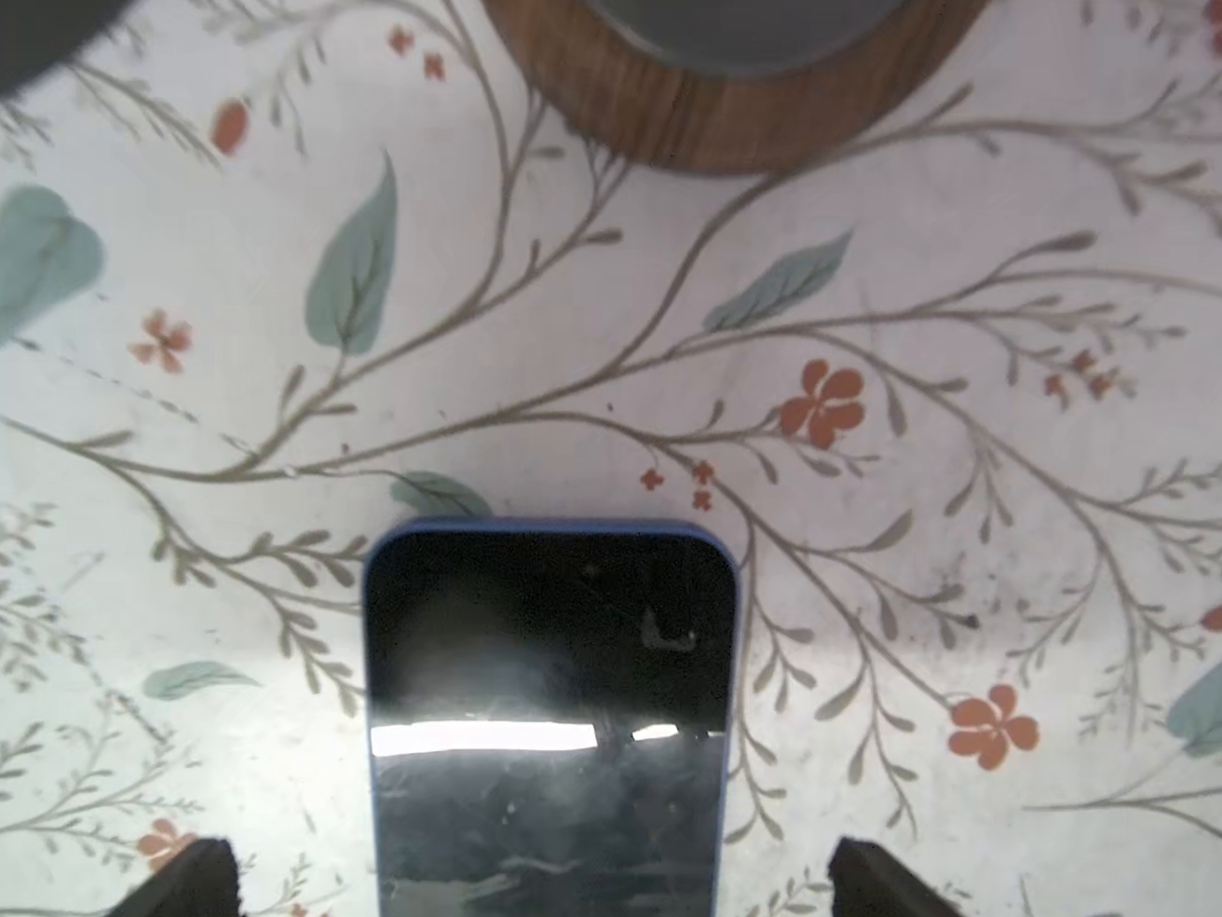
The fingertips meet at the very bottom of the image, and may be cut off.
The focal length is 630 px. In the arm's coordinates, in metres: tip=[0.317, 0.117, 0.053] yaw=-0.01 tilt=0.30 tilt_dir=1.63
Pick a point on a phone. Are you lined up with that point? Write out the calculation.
Phone: at (549, 800)
Where the gripper would land: (542, 768)
Gap right in the image ~ 0.002 m
Gap up in the image ~ -0.007 m
Image right, in the arm's axes = (cos(yaw), sin(yaw)) = (cos(-0.01), sin(-0.01)) = (1.000, -0.010)
Image up, in the arm's axes = (-sin(yaw), cos(yaw)) = (0.010, 1.000)
Move = gap right * image right + gap up * image up = 0.002 * (1.000, -0.010) + (-0.007) * (0.010, 1.000) = (0.002, -0.007) m
Target = tip + move = (0.317, 0.117) + (0.002, -0.007) = (0.319, 0.110) m
Length of the move = sqrt(0.002**2 + (-0.007)**2) = 0.007 m
Lined up (within 0.02 m)? 0.007 < 0.02, so yes
